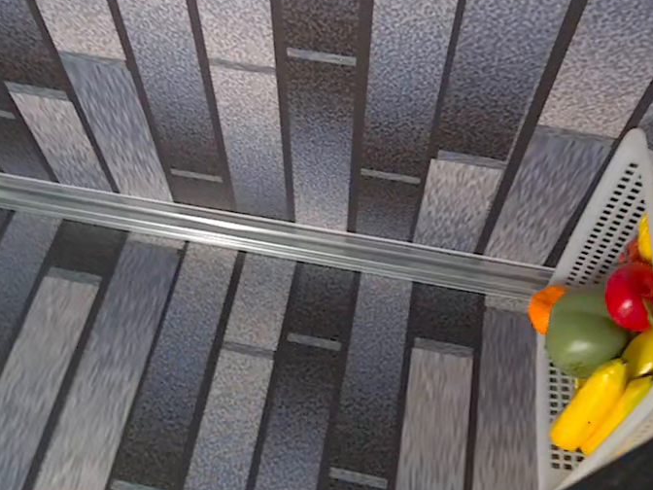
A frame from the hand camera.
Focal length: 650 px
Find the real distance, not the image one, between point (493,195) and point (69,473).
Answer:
61 cm
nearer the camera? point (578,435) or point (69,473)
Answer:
point (578,435)
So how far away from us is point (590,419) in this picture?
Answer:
68 cm
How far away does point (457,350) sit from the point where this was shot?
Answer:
89 cm
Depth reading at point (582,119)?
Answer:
66 cm
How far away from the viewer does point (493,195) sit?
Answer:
80 cm
